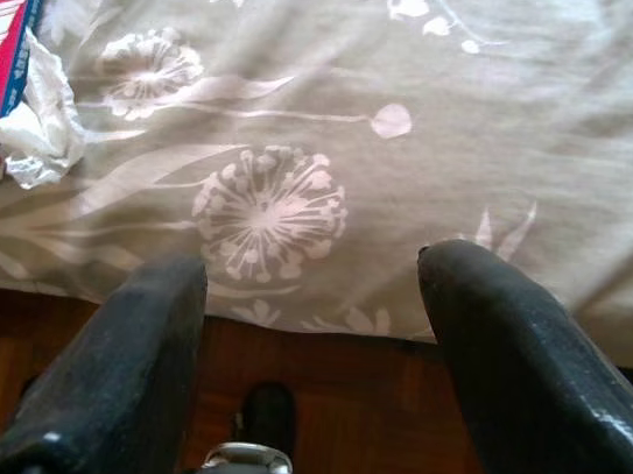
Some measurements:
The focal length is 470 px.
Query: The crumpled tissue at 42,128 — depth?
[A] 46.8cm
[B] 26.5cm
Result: B
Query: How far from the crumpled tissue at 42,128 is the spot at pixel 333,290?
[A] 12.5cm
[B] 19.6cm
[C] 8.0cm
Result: B
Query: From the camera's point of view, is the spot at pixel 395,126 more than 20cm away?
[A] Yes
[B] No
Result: A
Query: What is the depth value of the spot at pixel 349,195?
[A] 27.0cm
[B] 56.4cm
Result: A
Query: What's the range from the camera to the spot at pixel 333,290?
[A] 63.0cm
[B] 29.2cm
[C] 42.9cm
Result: B
